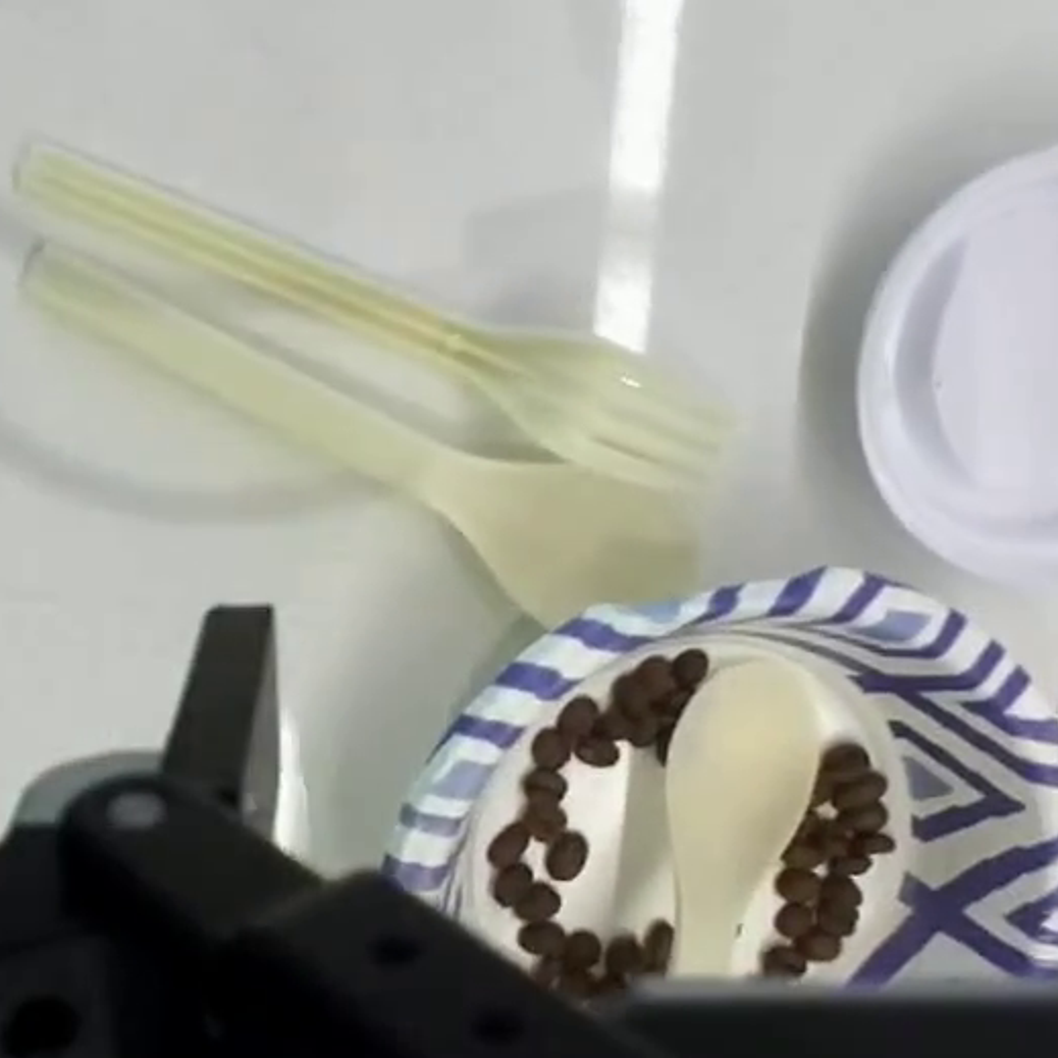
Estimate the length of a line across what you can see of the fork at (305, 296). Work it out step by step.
Real span ≈ 15.0 cm
Edge pixels: (18, 188), (720, 452)
Span in pixels = √((720 − 18)² + (452 − 188)²) = 750 px
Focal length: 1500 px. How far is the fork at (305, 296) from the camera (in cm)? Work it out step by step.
Depth = focal length × real span / span in pixels = 1500 × 15.0 / 750 = 30.0 cm
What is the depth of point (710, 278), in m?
0.305
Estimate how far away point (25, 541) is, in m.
0.294
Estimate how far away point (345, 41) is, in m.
0.283
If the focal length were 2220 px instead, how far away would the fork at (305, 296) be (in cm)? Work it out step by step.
Depth = focal length × real span / span in pixels = 2220 × 15.0 / 750 = 44.4 cm
